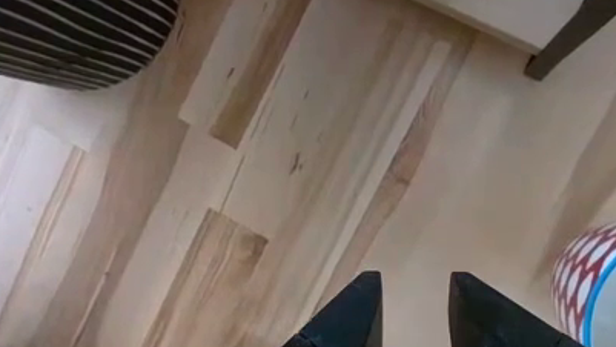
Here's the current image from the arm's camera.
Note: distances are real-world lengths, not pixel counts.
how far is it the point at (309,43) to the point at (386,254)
It comes to 134 millimeters.

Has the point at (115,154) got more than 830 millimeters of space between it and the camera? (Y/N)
N.

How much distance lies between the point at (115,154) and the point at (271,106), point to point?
It comes to 107 millimeters.

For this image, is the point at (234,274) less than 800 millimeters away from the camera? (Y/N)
Y.

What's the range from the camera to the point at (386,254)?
Somewhere near 290 millimeters.

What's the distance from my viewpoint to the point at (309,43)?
The camera is 306 millimeters from the point at (309,43).

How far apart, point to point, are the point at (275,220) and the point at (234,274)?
Close to 43 millimeters.

